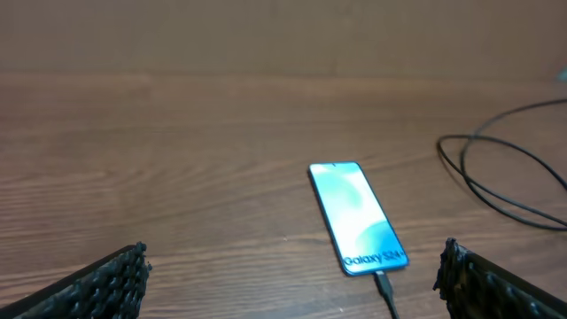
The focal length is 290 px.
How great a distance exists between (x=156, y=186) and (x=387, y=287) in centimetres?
27.9

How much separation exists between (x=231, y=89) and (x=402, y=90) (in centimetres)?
36.2

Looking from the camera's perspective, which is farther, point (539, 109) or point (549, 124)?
point (539, 109)

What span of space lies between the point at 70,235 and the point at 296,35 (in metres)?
0.475

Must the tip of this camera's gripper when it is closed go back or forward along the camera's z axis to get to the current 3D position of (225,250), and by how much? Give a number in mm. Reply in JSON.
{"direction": "forward", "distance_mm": 201}

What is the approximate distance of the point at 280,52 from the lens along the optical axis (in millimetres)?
568

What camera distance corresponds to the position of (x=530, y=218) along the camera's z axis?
1.274 feet

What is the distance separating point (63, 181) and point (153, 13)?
304 mm

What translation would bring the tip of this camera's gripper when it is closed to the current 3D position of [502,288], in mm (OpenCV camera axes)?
(53, -3, -28)

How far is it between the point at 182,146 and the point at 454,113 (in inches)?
20.38

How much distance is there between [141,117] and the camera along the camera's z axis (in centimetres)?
43.6

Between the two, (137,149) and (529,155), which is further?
(529,155)

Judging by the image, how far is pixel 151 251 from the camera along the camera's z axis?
28.4 cm

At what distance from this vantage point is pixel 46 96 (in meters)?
0.444

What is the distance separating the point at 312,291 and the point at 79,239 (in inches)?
9.26

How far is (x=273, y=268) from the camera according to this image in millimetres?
289

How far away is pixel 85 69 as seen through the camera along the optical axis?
505mm

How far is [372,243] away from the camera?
316 millimetres

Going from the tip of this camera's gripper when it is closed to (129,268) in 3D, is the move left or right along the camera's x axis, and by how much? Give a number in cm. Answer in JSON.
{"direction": "left", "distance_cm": 4.5}

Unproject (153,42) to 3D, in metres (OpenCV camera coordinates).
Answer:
(-0.229, -0.207, 0.501)

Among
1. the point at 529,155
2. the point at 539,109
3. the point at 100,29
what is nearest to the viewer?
the point at 100,29

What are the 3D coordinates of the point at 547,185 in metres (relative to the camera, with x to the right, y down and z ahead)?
(0.412, 0.040, 0.445)

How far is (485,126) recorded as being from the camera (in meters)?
0.556

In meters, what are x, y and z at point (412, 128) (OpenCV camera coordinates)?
(0.230, -0.058, 0.516)

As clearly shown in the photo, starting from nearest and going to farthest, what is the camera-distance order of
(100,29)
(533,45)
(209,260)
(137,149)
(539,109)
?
(209,260) → (137,149) → (100,29) → (539,109) → (533,45)

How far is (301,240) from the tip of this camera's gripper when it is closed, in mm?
229

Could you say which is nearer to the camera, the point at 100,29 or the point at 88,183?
the point at 88,183
